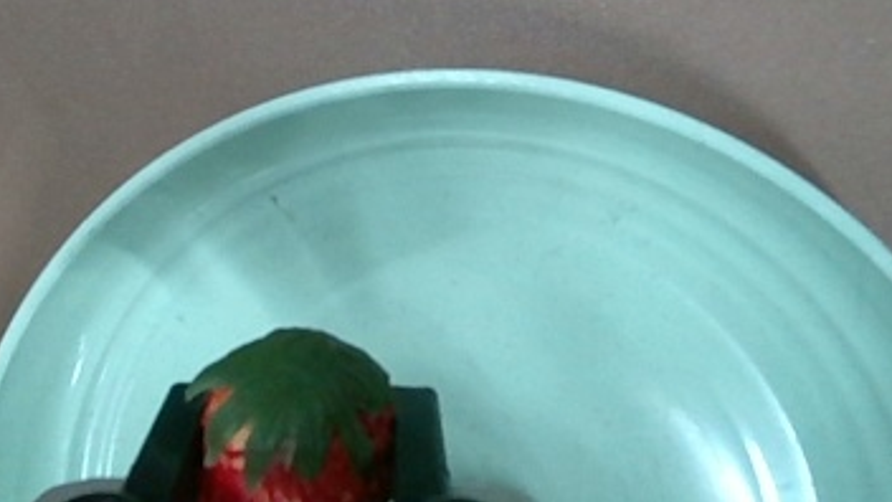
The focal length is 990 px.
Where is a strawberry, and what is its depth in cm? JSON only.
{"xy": [300, 404], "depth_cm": 14.0}
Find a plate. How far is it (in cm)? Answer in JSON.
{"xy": [655, 333], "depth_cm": 18.7}
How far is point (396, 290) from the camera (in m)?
0.20
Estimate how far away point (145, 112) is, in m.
0.21
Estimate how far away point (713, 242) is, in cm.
18.0
